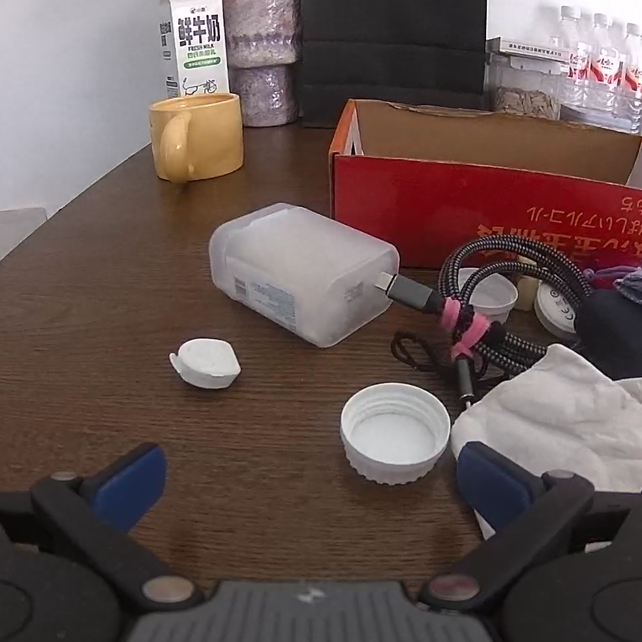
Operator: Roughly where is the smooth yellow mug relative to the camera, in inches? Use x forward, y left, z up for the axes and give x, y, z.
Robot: (16.9, 4.3, 7.3)
